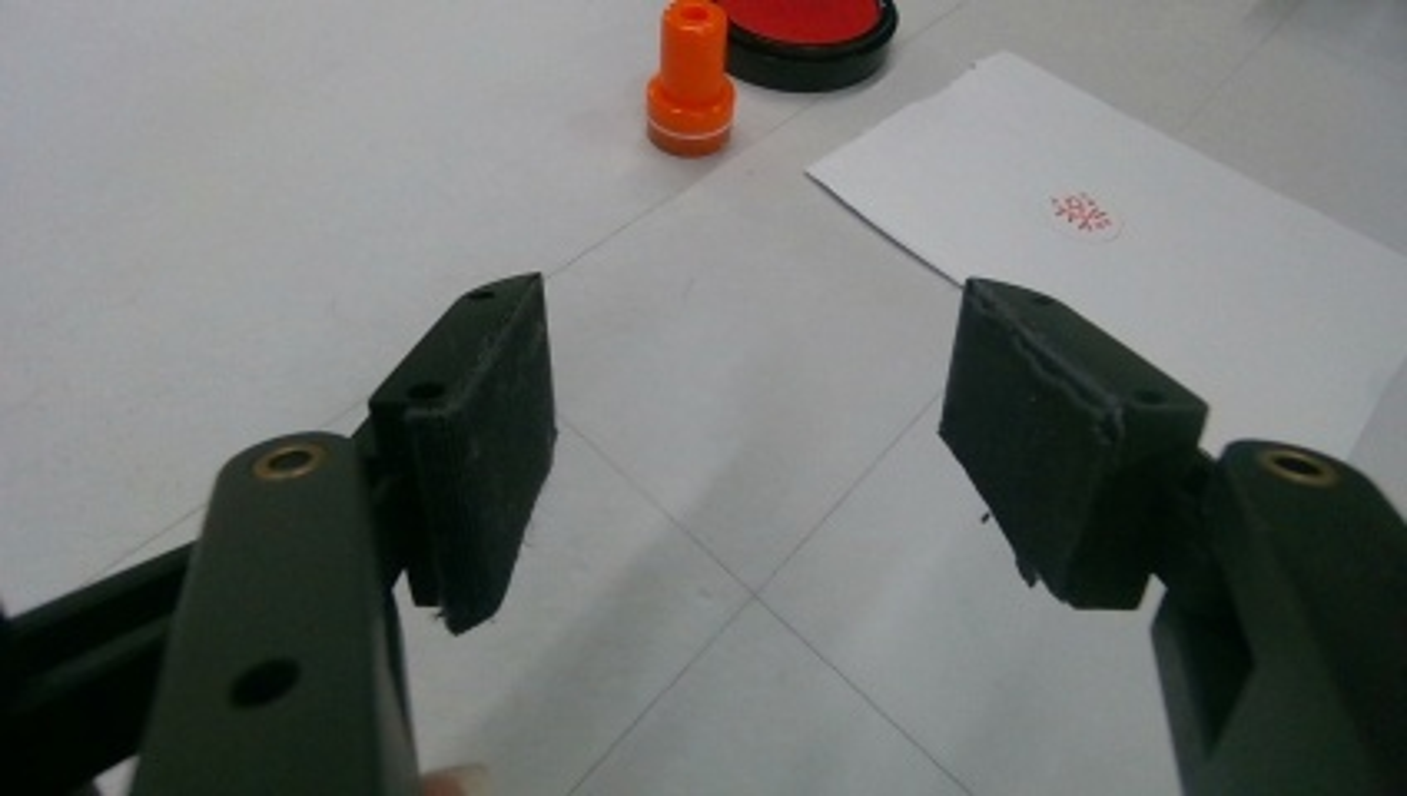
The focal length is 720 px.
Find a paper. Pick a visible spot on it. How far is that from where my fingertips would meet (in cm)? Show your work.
Where the fingertips would meet: pixel (735, 367), depth ≈ 10.8 cm
Paper: pixel (1017, 184), depth ≈ 21.4 cm
Ahead = object depth − fingertip depth = 21.4 − 10.8 = 10.6 cm
Right of the fingertips ≈ 8.9 cm
Down from the fingertips ≈ -5.9 cm
Straight-line distance = √(ahead² + right² + down²) = √(10.6² + 8.9² + (-5.9)²) = 15.0 cm
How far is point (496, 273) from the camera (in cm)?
18.2
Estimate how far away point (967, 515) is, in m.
0.15
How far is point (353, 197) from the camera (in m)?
0.19
